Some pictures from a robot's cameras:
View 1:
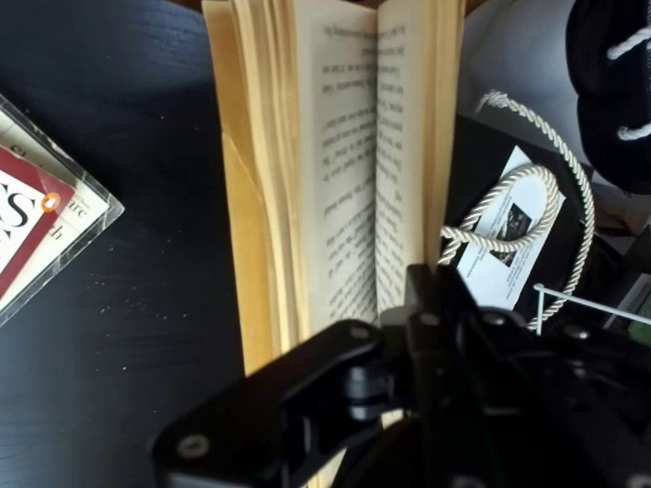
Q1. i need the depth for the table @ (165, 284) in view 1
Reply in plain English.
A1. Estimated at 36.3 cm.

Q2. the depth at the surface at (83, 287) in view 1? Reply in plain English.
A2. 33.2 cm, roughly.

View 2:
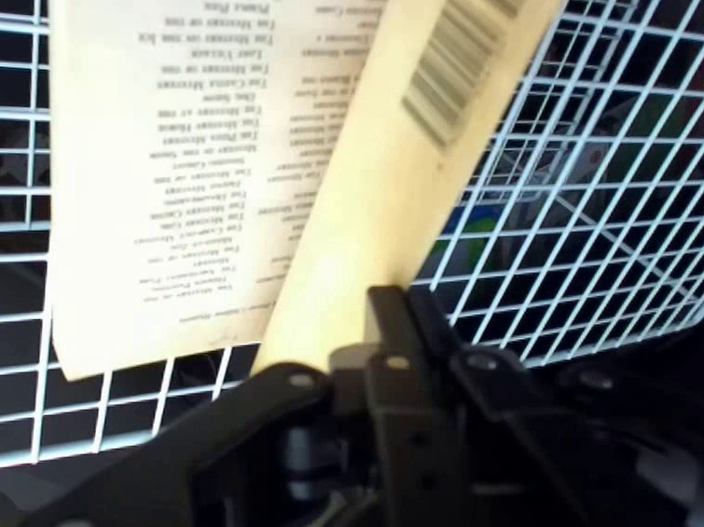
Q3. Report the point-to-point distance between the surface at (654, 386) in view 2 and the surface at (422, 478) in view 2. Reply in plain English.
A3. It's about 5.6 cm.

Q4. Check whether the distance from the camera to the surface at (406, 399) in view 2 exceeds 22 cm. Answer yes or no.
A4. no

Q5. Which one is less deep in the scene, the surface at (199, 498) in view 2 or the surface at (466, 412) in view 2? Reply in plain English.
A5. The nearer one is the surface at (199, 498) in view 2.

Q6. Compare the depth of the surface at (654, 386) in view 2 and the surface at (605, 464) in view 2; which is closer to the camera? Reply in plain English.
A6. The surface at (605, 464) in view 2, it seems.

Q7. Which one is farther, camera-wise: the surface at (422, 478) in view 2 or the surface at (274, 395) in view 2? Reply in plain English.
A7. The surface at (274, 395) in view 2 is farther.

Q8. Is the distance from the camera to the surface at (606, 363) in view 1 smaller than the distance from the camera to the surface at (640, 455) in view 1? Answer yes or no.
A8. no

